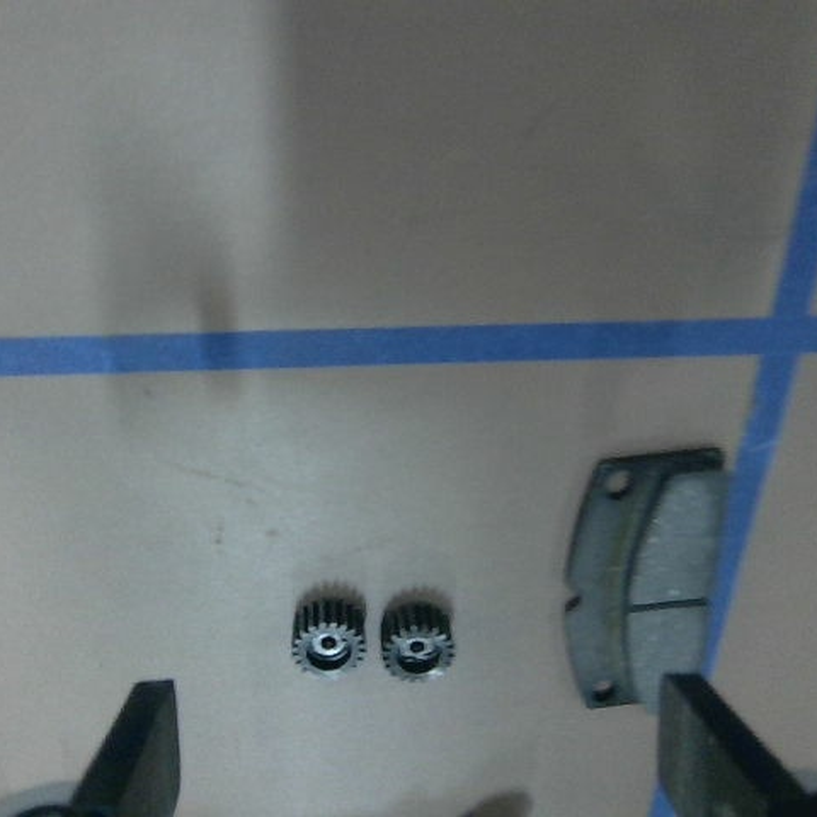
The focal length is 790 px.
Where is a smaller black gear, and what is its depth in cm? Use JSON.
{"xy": [417, 637], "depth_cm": 22.5}
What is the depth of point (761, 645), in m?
0.25
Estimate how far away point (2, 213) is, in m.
0.18
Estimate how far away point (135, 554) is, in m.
0.22
